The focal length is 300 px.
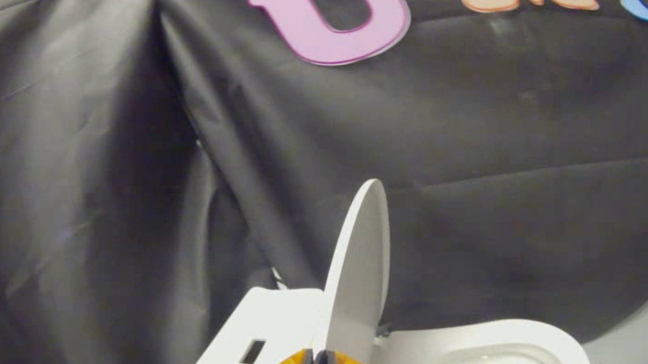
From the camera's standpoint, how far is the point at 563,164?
0.398 meters

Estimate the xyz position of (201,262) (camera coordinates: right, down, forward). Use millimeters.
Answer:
(-244, 174, 526)

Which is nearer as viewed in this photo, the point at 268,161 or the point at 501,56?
the point at 501,56

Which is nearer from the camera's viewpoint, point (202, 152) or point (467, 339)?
point (467, 339)

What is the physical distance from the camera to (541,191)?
431 millimetres

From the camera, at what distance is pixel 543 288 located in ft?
1.553

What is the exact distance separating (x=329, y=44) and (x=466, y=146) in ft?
1.038

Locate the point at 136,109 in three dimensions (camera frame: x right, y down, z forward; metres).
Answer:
(-0.373, -0.181, 0.490)

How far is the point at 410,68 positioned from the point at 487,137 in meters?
0.185

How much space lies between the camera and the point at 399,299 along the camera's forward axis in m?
0.625

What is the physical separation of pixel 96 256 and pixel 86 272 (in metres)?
0.040

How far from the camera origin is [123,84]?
46.9 cm

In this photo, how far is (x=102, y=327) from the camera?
13.77 inches

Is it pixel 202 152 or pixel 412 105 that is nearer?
pixel 412 105

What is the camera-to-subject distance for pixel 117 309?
1.288ft

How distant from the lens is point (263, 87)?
0.556 metres

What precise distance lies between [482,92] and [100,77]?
71.5 cm
